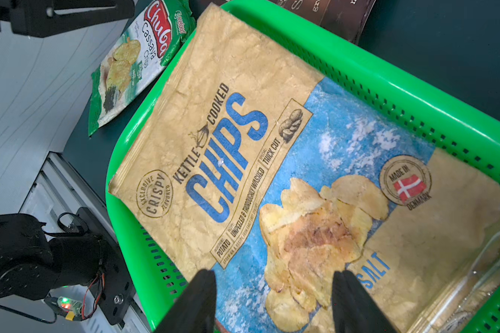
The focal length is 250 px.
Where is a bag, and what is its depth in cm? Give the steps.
Pixel: (276, 185)
Endpoints: (140, 132), (461, 327)
Size in pixels = sqrt((461 - 140)^2 + (327 - 132)^2) = 376 px
Real size: about 31.0 cm
Distance = focal length * real size / size in pixels = 250 * 31.0 / 376 = 20.6 cm
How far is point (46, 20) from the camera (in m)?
0.202
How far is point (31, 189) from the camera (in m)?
0.572
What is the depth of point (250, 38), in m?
0.229
